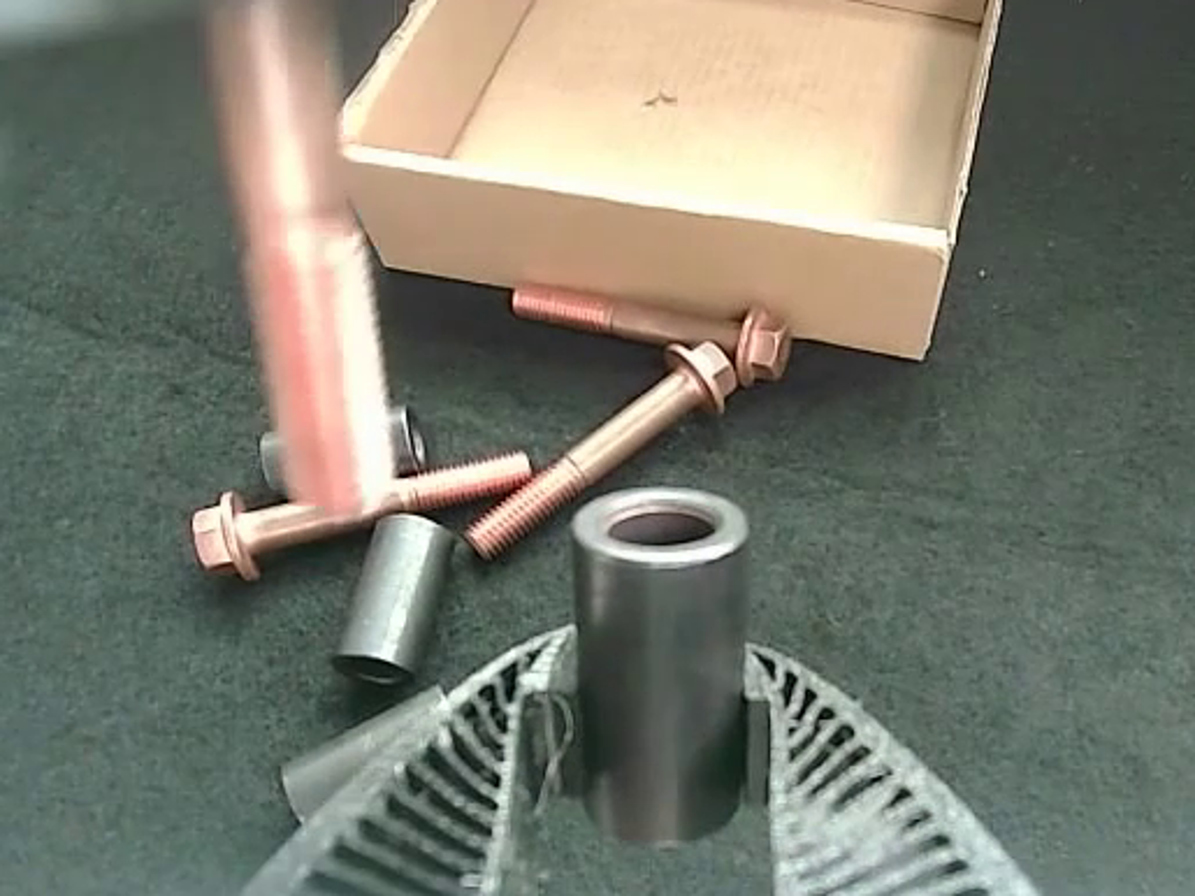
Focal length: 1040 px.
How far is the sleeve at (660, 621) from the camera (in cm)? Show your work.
Actual span ≈ 4.1 cm
Edges: (660, 488), (660, 843)
Span in pixels = 843 - 488 = 355 px
Depth = focal length * actual span / span in pixels = 1040 * 4.1 / 355 = 12.0 cm
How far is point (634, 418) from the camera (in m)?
0.254
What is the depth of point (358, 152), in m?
0.267
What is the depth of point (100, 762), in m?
0.219
